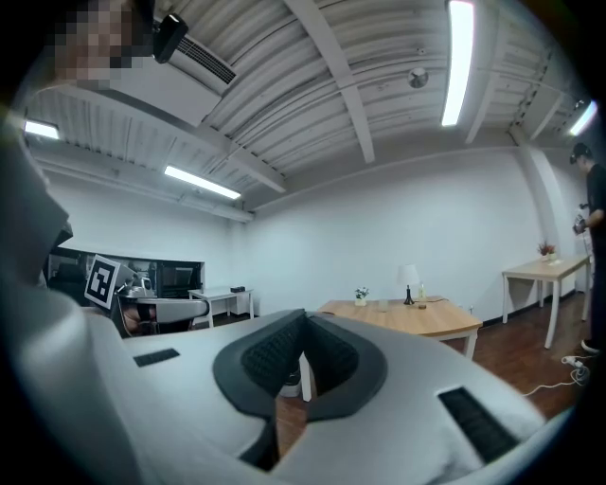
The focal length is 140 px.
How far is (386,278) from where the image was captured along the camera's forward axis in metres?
1.430

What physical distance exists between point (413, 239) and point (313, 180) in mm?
1479

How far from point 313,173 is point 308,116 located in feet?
2.788

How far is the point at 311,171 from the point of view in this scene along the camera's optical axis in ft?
6.569

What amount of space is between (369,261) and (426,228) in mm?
724

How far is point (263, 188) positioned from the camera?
254.3 centimetres

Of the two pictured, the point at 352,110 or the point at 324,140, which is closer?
the point at 352,110

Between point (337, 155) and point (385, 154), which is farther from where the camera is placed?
point (337, 155)

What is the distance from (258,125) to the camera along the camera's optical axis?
1233 millimetres

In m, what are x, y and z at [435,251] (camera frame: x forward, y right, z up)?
(1.169, 1.374, -0.131)

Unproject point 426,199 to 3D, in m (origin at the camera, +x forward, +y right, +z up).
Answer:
(1.236, 1.343, 0.426)

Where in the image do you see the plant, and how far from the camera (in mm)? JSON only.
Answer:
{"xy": [360, 296], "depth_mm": 1052}

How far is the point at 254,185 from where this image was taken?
2.425m

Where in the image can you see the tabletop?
(427, 320)

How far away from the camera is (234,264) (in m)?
2.746

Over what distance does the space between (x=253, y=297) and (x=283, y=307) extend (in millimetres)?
748

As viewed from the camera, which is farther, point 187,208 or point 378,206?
point 187,208

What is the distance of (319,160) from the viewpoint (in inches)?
74.30

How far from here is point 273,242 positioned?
238.7 centimetres

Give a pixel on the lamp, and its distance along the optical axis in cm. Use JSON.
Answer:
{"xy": [409, 281], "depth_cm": 80.7}

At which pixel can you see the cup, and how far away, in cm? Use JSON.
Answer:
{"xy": [383, 304], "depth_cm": 87.9}
